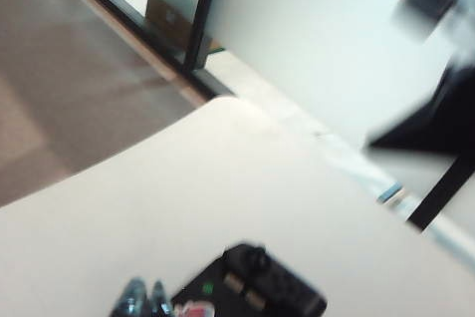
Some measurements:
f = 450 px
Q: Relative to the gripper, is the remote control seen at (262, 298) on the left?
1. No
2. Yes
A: 1
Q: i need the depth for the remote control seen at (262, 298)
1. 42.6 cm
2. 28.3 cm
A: 1
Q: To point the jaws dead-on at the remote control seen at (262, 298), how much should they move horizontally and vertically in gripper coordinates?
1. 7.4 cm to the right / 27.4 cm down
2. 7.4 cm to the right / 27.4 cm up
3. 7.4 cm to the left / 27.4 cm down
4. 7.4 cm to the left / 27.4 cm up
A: 1
